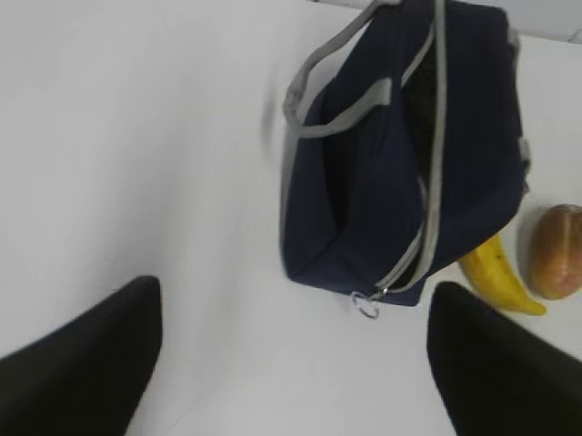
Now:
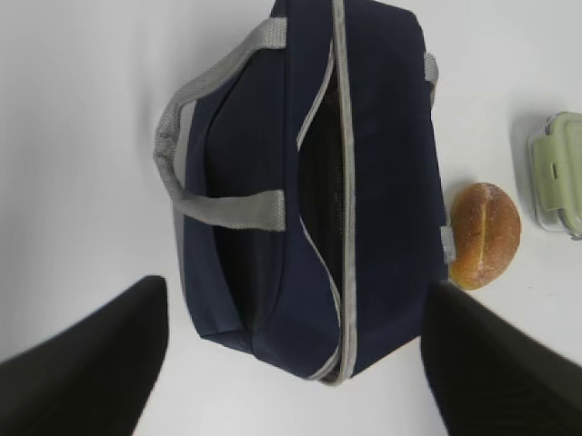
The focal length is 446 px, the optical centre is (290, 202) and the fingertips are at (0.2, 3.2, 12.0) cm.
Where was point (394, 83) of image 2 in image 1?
[480, 41]
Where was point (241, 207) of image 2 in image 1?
[351, 110]
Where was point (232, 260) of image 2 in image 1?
[332, 175]
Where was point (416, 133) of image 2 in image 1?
[500, 73]
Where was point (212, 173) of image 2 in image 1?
[322, 115]
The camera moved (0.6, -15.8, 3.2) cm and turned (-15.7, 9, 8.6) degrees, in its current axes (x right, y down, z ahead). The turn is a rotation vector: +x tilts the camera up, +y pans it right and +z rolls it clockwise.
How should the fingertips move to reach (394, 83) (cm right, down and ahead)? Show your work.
In image 1: (480, 41)
Lens distortion: small
Corrected for the turn = (480, 41) rotated by (15.7, -9, -8.6) degrees = (387, -129)
Shift in y = -129 - 83 = -212 px
Pixels from centre = -129 - 202 = -331 px
Depth = (focal length * move down - pixels from centre * move ahead) / shift = (446 * (-15.8) - (-331) * 3.2) / (-212) = (-7046.8 - (-1059.2)) / (-212) = -5987.6 / (-212) = 28.2 cm
Right of the camera = (x - centre x) * depth / focal length = (394 - 290) * 28.2 / 446 = 6.6 cm
Down from the camera = (y - centre y) * depth / focal length = (83 - 202) * 28.2 / 446 = -7.5 cm
Offset = (right, down, depth) - fingertips = (6.6, -7.5, 28.2) - (0.2, 3.2, 12.0) = (6.4, -10.7, 16.2) cm
Between the fingers? no
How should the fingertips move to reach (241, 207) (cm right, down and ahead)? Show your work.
In image 1: (351, 110)
Lens distortion: small
Corrected for the turn = (351, 110) rotated by (15.7, -9, -8.6) degrees = (257, -31)
Shift in y = -31 - 207 = -238 px
Pixels from centre = -31 - 202 = -233 px
Depth = (focal length * move down - pixels from centre * move ahead) / shift = (446 * (-15.8) - (-233) * 3.2) / (-238) = (-7046.8 - (-745.6)) / (-238) = -6301.2 / (-238) = 26.5 cm
Right of the camera = (x - centre x) * depth / focal length = (241 - 290) * 26.5 / 446 = -2.9 cm
Down from the camera = (y - centre y) * depth / focal length = (207 - 202) * 26.5 / 446 = 0.3 cm
Offset = (right, down, depth) - fingertips = (-2.9, 0.3, 26.5) - (0.2, 3.2, 12.0) = (-3.1, -2.9, 14.5) cm
Between the fingers? no
